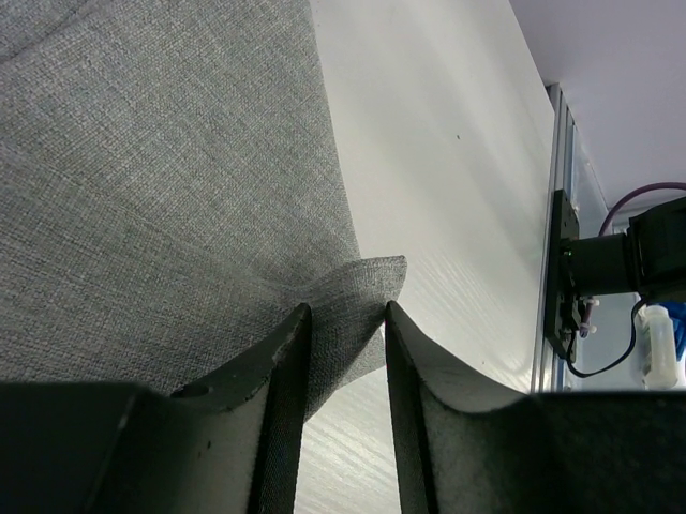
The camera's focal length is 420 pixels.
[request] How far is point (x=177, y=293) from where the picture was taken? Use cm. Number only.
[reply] 13.0
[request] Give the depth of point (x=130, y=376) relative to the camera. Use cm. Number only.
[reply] 11.5
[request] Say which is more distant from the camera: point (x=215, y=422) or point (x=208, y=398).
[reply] point (x=208, y=398)
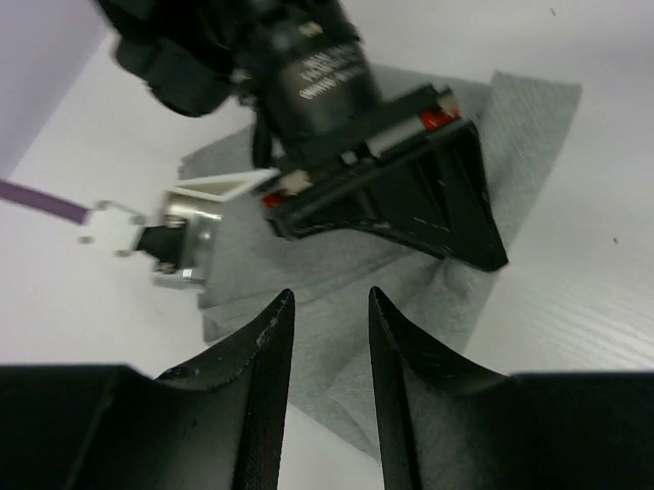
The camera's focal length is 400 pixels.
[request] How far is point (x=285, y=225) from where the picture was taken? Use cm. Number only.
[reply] 17.0
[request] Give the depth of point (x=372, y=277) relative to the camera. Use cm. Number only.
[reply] 26.5
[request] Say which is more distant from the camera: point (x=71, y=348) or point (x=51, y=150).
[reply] point (x=51, y=150)
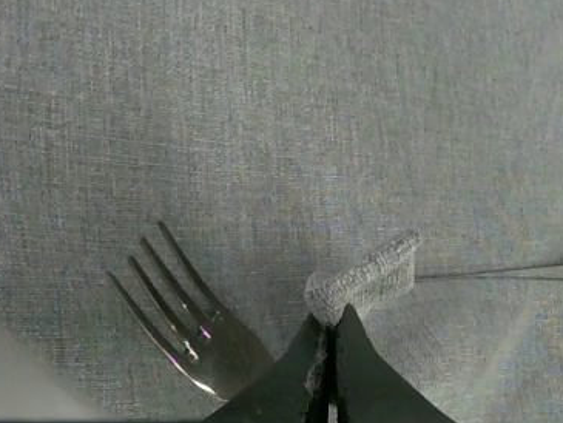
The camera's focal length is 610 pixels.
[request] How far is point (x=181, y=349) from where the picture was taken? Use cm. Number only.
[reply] 18.2
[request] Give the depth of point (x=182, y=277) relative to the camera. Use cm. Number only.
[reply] 18.6
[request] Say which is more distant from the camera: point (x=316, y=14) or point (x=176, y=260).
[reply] point (x=316, y=14)
